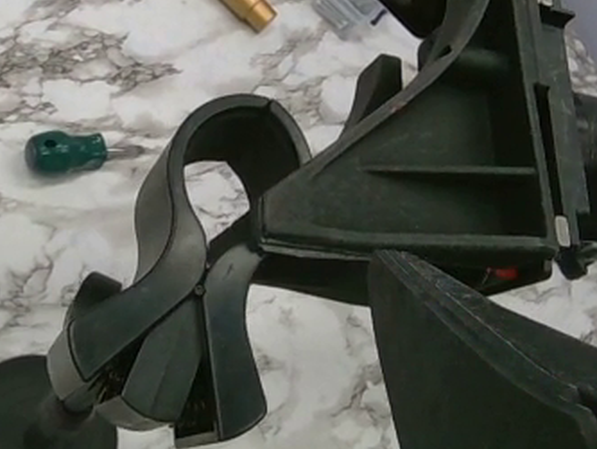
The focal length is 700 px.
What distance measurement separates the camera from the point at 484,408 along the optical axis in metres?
0.097

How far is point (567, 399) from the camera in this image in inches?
3.13

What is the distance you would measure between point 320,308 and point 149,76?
244 mm

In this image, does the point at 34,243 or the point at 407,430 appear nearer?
the point at 407,430

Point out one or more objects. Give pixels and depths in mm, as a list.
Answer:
- small green screwdriver (61,149): 496 mm

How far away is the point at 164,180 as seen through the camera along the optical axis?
19.2 cm

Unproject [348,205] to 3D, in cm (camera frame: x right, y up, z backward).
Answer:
(1.3, 0.5, -19.7)

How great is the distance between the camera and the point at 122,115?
0.568 m

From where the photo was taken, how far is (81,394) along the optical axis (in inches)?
6.81

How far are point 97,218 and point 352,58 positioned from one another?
0.328 m

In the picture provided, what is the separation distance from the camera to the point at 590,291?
28.89 inches

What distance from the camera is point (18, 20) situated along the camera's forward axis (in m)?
0.557

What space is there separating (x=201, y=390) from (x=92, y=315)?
0.034m

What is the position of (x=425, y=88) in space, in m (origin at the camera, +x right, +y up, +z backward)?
(0.038, 0.041, -0.215)

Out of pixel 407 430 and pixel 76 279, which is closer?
pixel 407 430

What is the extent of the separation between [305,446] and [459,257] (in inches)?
14.29

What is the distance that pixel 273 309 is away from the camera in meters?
0.562

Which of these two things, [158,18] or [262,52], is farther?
[262,52]
